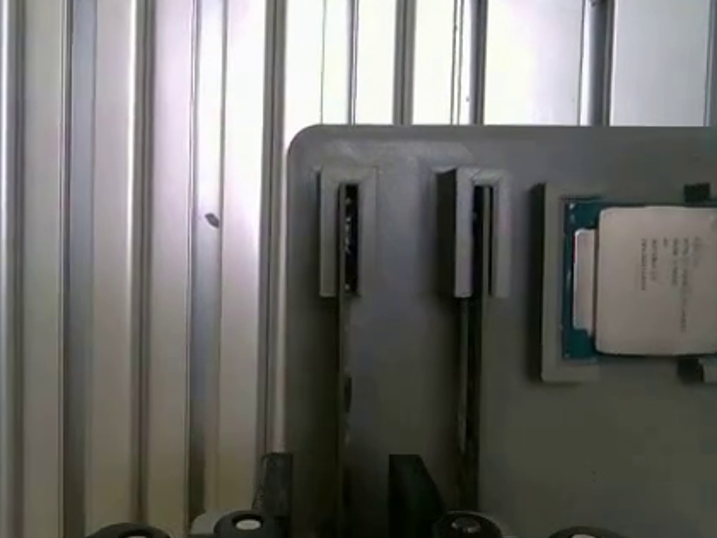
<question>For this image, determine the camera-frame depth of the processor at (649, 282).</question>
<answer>7.9 inches</answer>
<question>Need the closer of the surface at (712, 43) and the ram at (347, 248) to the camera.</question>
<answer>The ram at (347, 248)</answer>
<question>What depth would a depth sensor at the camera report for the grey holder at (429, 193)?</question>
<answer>8.1 inches</answer>
